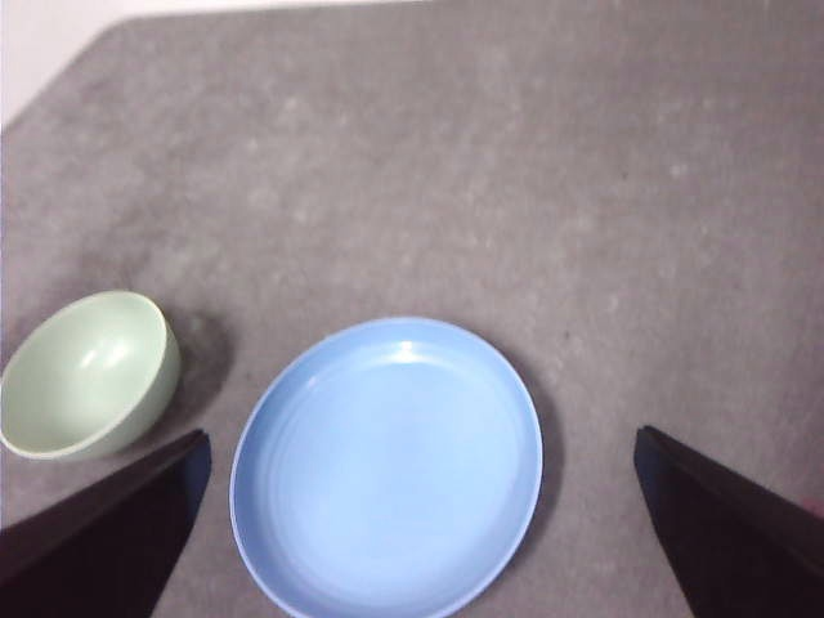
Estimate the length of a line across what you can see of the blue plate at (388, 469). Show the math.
Physical size ≈ 19.6 cm
Opposite edges: (233, 468), (541, 468)
Size in pixels = 541 - 233 = 308 px
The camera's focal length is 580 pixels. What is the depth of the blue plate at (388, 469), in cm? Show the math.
Distance from the camera = focal length * physical size / size in pixels = 580 * 19.6 / 308 = 36.9 cm
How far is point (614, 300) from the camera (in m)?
0.417
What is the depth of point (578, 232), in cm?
45.8
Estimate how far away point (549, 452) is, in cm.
36.7
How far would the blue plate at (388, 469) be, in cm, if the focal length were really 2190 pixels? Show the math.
Distance from the camera = focal length * physical size / size in pixels = 2190 * 19.6 / 308 = 139.4 cm
